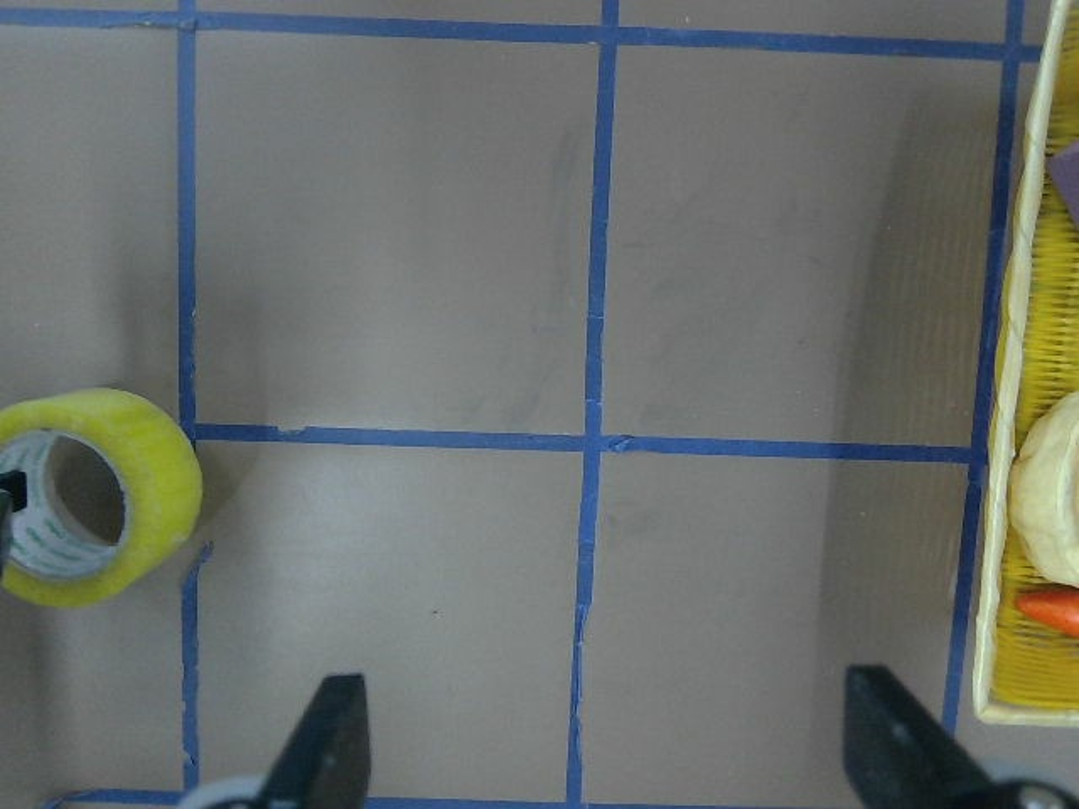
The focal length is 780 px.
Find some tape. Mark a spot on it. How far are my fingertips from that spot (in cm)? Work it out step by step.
Where the fingertips would meet: pixel (600, 688), depth ≈ 16.0 cm
Tape: pixel (64, 563), depth ≈ 41.8 cm
Ahead = object depth - fingertip depth = 41.8 - 16.0 = 25.8 cm
Right of the fingertips ≈ -26.7 cm
Down from the fingertips ≈ 2.6 cm
Straight-line distance = sqrt(ahead^2 + right^2 + down^2) = sqrt(25.8^2 + (-26.7)^2 + 2.6^2) = 37.2 cm
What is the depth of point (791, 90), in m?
0.453
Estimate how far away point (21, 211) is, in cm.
45.6
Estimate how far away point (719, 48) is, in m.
0.450
